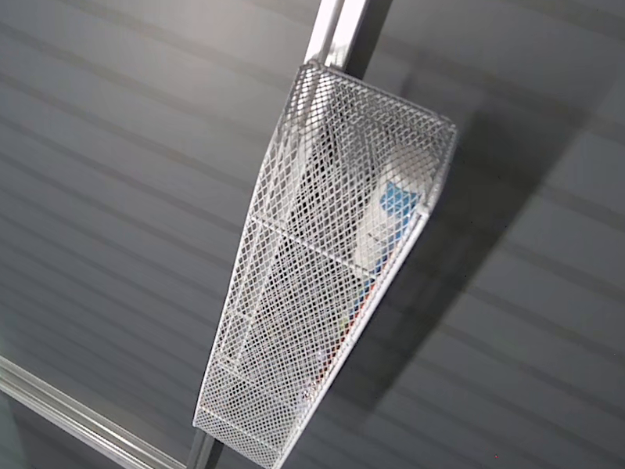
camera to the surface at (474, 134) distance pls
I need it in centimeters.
Around 43.0 cm.
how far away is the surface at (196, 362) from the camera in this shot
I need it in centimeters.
Around 73.6 cm.
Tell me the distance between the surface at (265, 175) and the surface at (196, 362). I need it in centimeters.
Around 44.7 cm.
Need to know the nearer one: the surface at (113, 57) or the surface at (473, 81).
The surface at (473, 81).
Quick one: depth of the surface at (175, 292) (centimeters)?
Around 65.7 cm.
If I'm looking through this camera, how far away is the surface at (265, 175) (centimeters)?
Around 36.5 cm.
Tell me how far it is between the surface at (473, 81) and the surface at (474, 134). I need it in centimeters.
Around 4.0 cm.
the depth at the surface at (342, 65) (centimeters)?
Around 39.6 cm.
